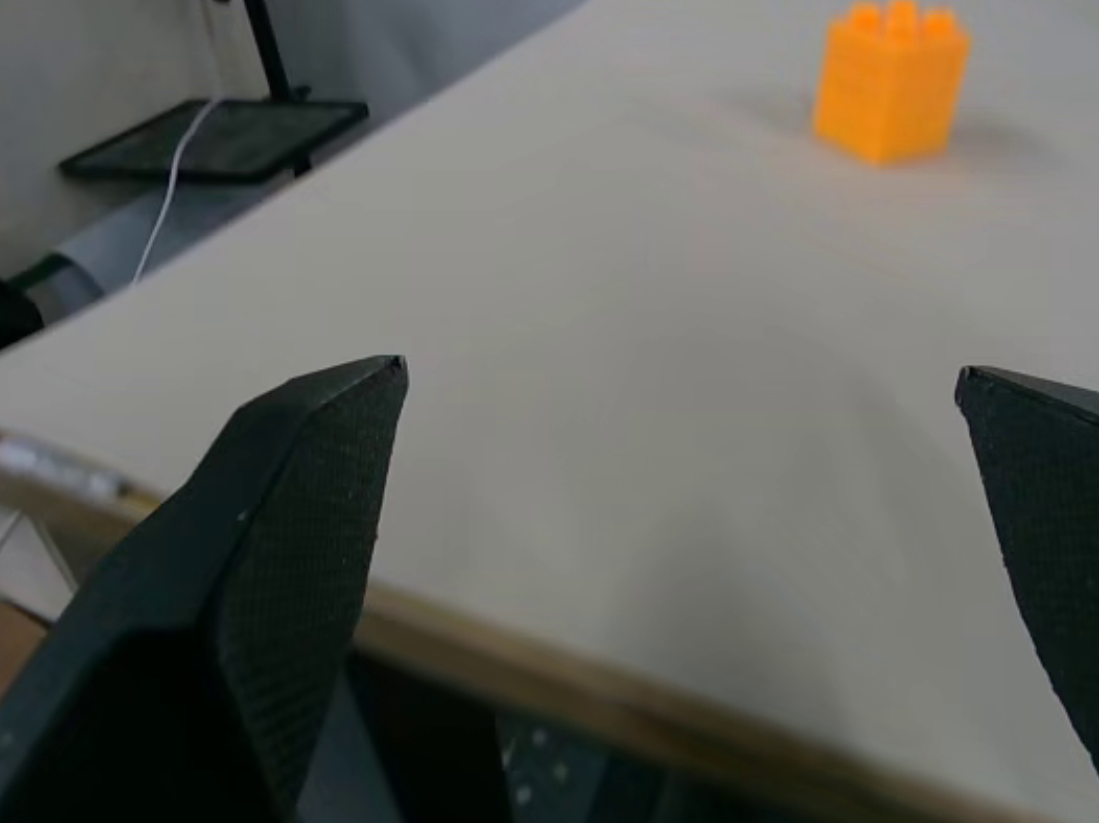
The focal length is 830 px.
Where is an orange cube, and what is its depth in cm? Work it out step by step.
Location: (895, 63)
Endpoints: (823, 62), (955, 95)
Apparent size = √((955 - 823)² + (95 - 62)²) = 136 px
Real size ≈ 4.3 cm
Depth = focal length × real size / apparent size = 830 × 4.3 / 136 = 26.2 cm
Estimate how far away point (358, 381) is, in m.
0.09
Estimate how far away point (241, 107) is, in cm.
86.0
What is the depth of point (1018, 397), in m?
0.09
